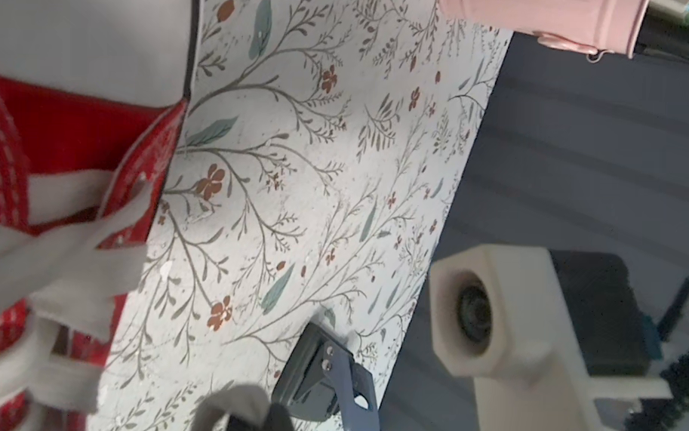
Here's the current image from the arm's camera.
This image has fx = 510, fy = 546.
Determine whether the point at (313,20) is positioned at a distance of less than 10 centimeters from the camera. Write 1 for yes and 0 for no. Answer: 0
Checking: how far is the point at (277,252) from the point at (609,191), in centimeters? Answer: About 42.5 centimeters.
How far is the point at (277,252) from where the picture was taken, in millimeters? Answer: It's roughly 286 millimeters from the lens.
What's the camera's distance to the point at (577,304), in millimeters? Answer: The camera is 162 millimeters from the point at (577,304).
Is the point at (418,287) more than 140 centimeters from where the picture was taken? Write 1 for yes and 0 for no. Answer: 0
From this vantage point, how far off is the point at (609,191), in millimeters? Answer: Close to 580 millimeters.
